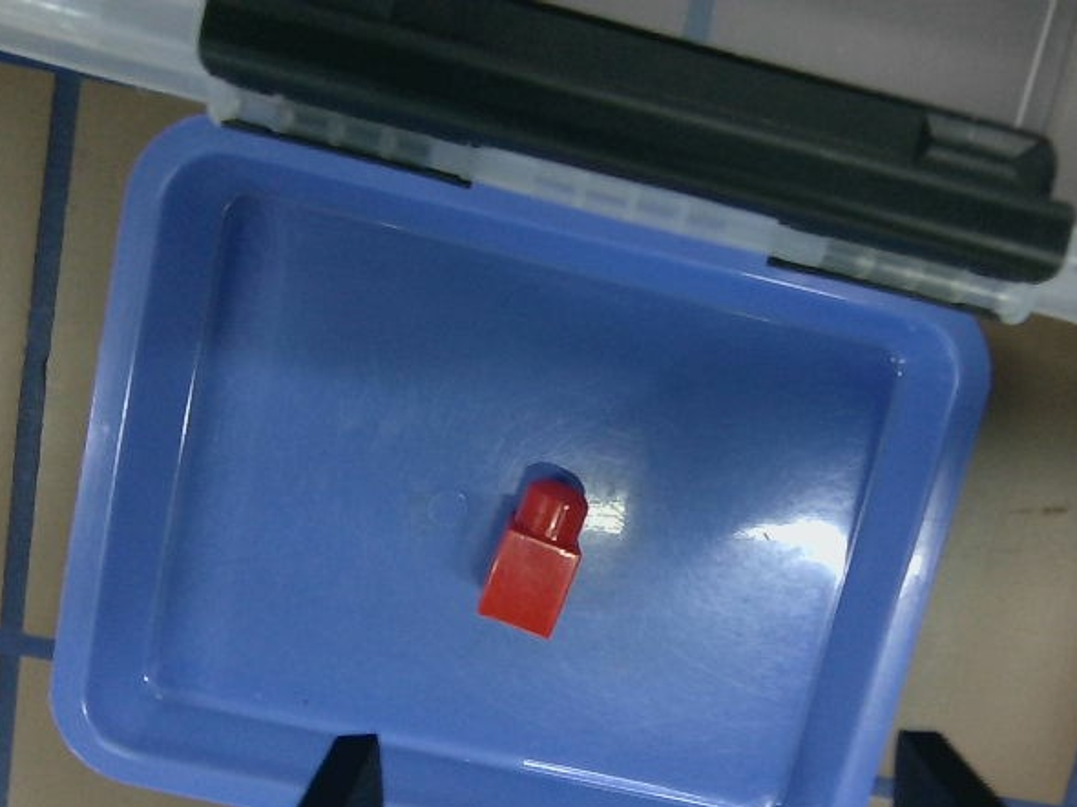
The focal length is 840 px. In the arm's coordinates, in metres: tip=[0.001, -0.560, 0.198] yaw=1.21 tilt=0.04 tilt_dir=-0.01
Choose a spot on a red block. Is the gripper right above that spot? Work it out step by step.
Red block: at (537, 561)
Spot straight below the gripper: (598, 507)
Error right in the picture ~ -0.025 m
Error up in the picture ~ -0.015 m
Picture right, in the arm's axes = (cos(yaw), sin(yaw)) = (cos(1.21), sin(1.21)) = (0.353, 0.936)
Picture up, in the arm's axes = (-sin(yaw), cos(yaw)) = (-0.936, 0.353)
Move = error right * picture right + error up * picture up = -0.025 * (0.353, 0.936) + (-0.015) * (-0.936, 0.353) = (0.005, -0.029) m
Target = tip + move = (0.001, -0.560) + (0.005, -0.029) = (0.006, -0.589) m
Distance to move = sqrt(0.005**2 + (-0.029)**2) = 0.029 m
Lined up (within 0.02 m)? 0.029 >= 0.02, so no
